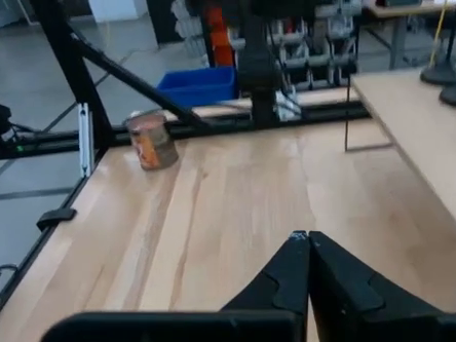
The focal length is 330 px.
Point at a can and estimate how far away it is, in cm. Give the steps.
Pixel: (153, 144)
Opposite edges: (141, 113), (163, 167)
Size in the image = sqrt((163 - 141)^2 + (167 - 113)^2) = 58 px
Actual size: about 11.5 cm
Distance = focal length * actual size / size in the image = 330 * 11.5 / 58 = 65.4 cm
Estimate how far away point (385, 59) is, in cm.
300.2
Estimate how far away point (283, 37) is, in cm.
221.1
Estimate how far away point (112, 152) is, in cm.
74.1
